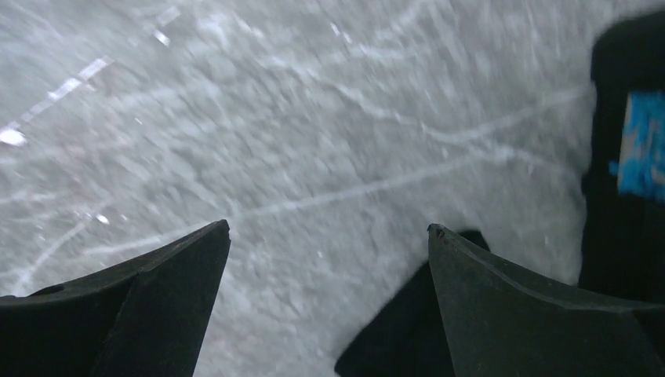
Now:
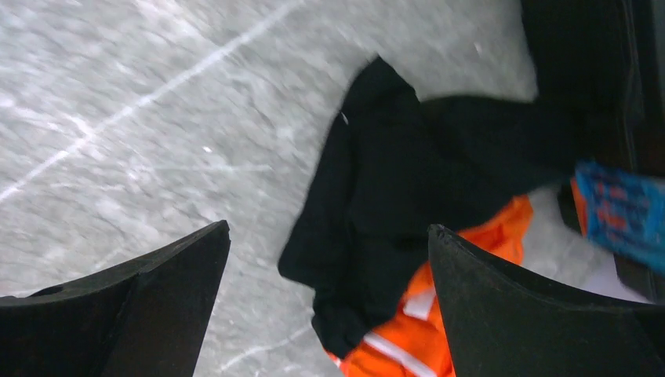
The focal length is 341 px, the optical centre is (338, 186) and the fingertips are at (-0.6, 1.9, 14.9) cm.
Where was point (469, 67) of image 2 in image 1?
[535, 252]
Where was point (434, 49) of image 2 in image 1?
[515, 232]
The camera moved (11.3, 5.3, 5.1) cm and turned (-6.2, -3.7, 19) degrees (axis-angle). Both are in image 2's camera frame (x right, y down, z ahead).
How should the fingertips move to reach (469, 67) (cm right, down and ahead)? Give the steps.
In image 1: (535, 252)
Lens distortion: small
With the camera's turn undone = (535, 252) rotated by (6.2, 3.7, -19) degrees = (569, 143)
Disparity in x = 569 - 469 = 100 px
Pixels from centre = 569 - 338 = 231 px
Depth = (focal length · move right - pixels from centre · move ahead) / disparity = (341 · 11.3 - 231 · 5.1) / 100 = (3853.3 - 1178.1) / 100 = 2675.2 / 100 = 26.8 cm
Right of the camera = (x - centre x) · depth / focal length = (469 - 338) · 26.8 / 341 = 10.3 cm
Down from the camera = (y - centre y) · depth / focal length = (67 - 186) · 26.8 / 341 = -9.4 cm
Offset = (right, down, depth) - fingertips = (10.3, -9.4, 26.8) - (-0.6, 1.9, 14.9) = (10.9, -11.3, 11.9) cm
Between the fingers? no
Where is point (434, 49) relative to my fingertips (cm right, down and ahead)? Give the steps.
In image 1: (515, 232)
Lens distortion: small
With the camera's turn undone = (515, 232) rotated by (6.2, 3.7, -19) degrees = (543, 131)
Disparity in x = 543 - 434 = 109 px
Pixels from centre = 543 - 338 = 205 px
Depth = (focal length · move right - pixels from centre · move ahead) / disparity = (341 · 11.3 - 205 · 5.1) / 109 = (3853.3 - 1045.5) / 109 = 2807.8 / 109 = 25.8 cm
Right of the camera = (x - centre x) · depth / focal length = (434 - 338) · 25.8 / 341 = 7.3 cm
Down from the camera = (y - centre y) · depth / focal length = (49 - 186) · 25.8 / 341 = -10.4 cm
Offset = (right, down, depth) - fingertips = (7.3, -10.4, 25.8) - (-0.6, 1.9, 14.9) = (7.9, -12.3, 10.9) cm
Between the fingers? no
